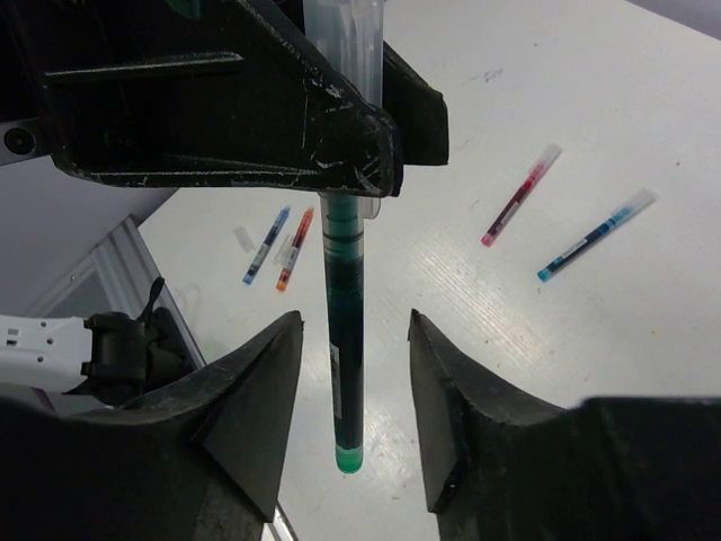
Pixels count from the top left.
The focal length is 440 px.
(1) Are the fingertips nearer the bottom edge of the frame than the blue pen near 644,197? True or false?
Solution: True.
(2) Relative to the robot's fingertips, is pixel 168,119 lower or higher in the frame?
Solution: In the frame, pixel 168,119 appears higher than the robot's fingertips.
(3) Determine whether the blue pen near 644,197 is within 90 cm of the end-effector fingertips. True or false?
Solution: True
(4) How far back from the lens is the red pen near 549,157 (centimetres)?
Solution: 50.4 cm, roughly.
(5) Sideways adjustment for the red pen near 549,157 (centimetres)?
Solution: Estimate: 20.9 cm to the right.
